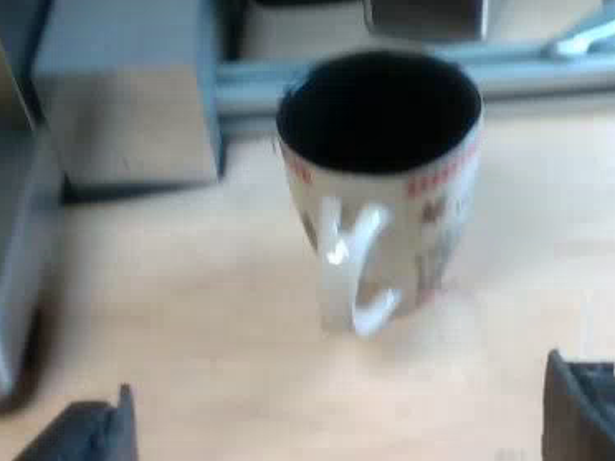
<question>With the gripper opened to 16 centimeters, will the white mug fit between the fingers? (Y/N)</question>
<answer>Y.</answer>
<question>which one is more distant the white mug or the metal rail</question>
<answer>The metal rail.</answer>
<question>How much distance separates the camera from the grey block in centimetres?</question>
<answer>49.9 centimeters.</answer>
